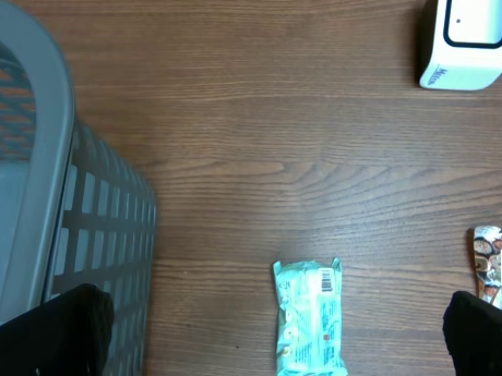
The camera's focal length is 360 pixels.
The teal packet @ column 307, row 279 lies to the gripper's right.
The sideways correction needed to align the end effector with the grey basket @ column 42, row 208 is 10 centimetres left.
